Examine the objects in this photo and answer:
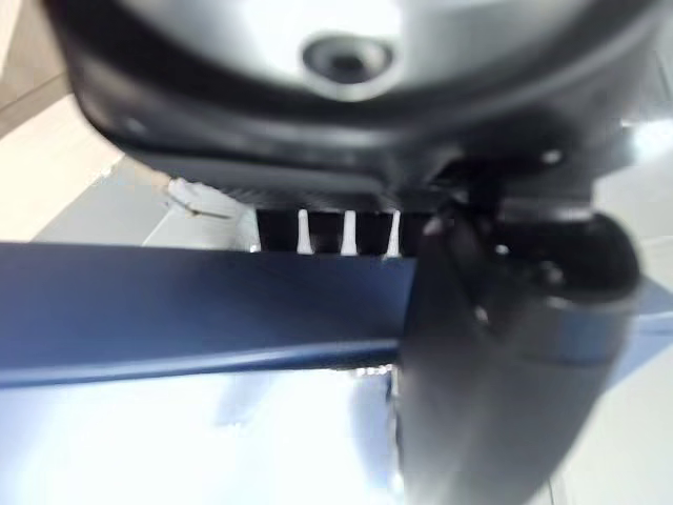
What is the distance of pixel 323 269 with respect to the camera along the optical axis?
7.4 cm

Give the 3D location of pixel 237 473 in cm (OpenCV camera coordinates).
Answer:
(-2.3, 4.0, 6.3)

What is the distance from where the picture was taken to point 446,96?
0.038 m

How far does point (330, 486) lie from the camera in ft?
0.244

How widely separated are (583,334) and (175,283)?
0.220 feet

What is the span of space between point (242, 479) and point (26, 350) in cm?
4.4

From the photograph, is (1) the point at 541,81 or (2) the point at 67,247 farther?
(2) the point at 67,247

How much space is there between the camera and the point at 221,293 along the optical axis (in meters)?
0.062

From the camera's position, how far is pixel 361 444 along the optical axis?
6.6 centimetres

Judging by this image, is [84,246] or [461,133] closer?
[461,133]

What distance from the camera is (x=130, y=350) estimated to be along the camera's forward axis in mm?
49

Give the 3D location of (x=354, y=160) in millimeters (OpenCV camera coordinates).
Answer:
(1, -15, 42)

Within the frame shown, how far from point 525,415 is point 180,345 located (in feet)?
0.174

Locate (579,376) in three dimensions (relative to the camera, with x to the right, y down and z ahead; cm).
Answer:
(2.9, 1.3, 3.9)

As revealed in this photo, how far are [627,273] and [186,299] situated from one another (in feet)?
0.227

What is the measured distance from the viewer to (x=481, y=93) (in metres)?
0.037

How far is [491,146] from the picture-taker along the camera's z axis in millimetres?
41

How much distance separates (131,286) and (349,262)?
1.79 inches

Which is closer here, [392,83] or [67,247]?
[392,83]

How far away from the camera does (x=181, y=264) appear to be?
6.7cm
